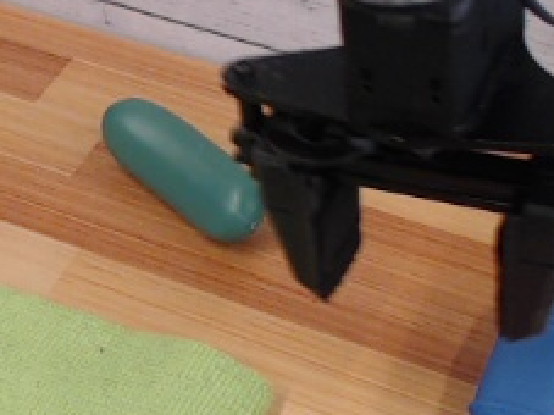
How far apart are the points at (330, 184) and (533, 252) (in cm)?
6.0
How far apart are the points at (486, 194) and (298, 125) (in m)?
0.049
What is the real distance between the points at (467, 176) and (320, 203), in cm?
4.2
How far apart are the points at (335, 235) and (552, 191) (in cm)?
7.1
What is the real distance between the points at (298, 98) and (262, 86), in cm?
1.1
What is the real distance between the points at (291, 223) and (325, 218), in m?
0.011
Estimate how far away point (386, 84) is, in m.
0.340
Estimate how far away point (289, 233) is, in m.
0.391
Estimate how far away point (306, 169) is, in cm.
37.3
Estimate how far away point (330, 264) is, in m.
0.403
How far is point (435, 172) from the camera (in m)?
0.362
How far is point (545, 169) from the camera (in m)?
0.354
